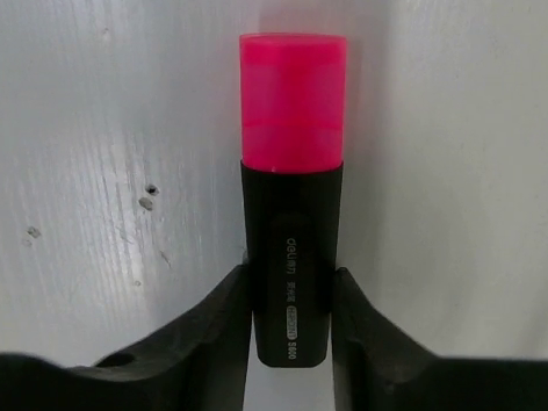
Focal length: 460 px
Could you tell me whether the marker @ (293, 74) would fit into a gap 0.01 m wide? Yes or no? No
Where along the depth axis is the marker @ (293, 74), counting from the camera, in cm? 10 cm
